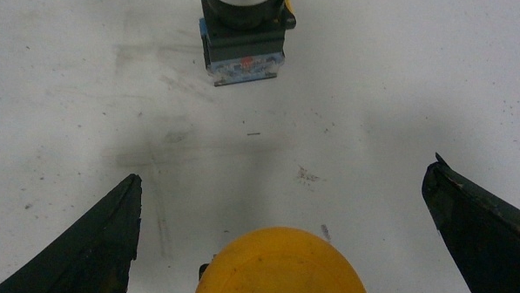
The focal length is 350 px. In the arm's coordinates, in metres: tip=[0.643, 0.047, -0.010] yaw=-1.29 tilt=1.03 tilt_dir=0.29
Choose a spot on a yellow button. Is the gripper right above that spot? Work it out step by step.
Yellow button: pixel (280, 269)
Where the gripper would land: (260, 211)
Offset right in the image ≈ 0.001 m
Offset up in the image ≈ -0.025 m
Image right, in the arm's axes = (cos(yaw), sin(yaw)) = (cos(-1.29), sin(-1.29)) = (0.277, -0.961)
Image up, in the arm's axes = (-sin(yaw), cos(yaw)) = (0.961, 0.277)
Move = offset right × image right + offset up × image up = 0.001 × (0.277, -0.961) + (-0.025) × (0.961, 0.277) = (-0.024, -0.008) m
New position = tip + move = (0.643, 0.047) + (-0.024, -0.008) = (0.619, 0.039) m
Length of the move = √((-0.024)² + (-0.008)²) = 0.025 m
Lined up (within 0.02 m)? 0.025 ≥ 0.02, so no
